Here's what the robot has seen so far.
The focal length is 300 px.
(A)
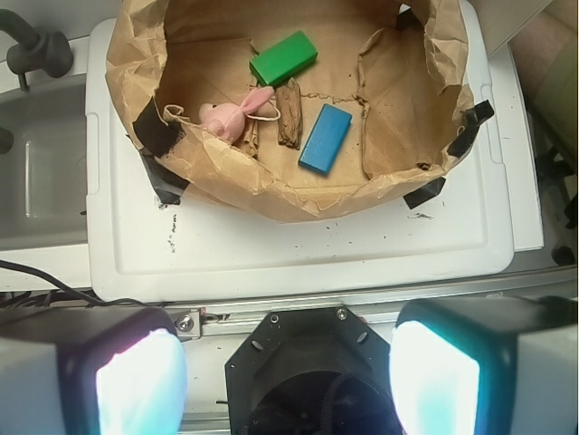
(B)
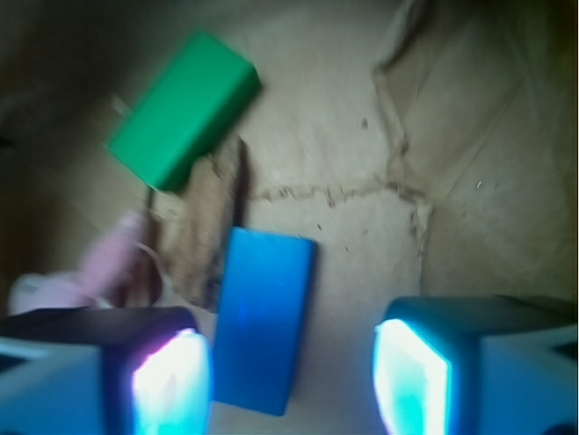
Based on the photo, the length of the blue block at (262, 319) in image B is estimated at 61 millimetres.
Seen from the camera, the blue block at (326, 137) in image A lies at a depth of 276 millimetres.
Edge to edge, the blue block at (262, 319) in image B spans 30 millimetres.
